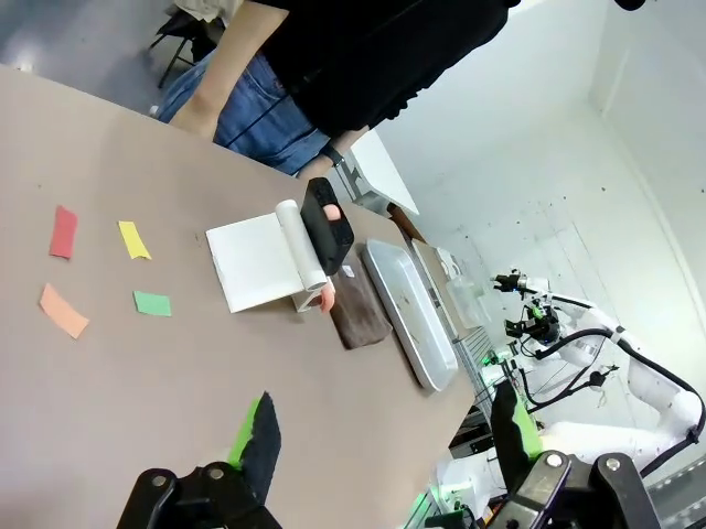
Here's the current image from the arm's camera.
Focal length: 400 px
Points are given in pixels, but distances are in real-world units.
Query: Distance, point (642, 81) to point (282, 331)?
Result: 299.9 centimetres.
Query: Work out how far point (282, 331) is from the camera's viewpoint.
Result: 48.2 centimetres.
Query: How far does point (642, 81) lie from the point of view of this shot?
Result: 206.0 centimetres.
Query: Say the depth of point (218, 155).
Result: 54.1 centimetres.
Query: From this vantage point, how far off is point (434, 63)?
Result: 68.2 centimetres.
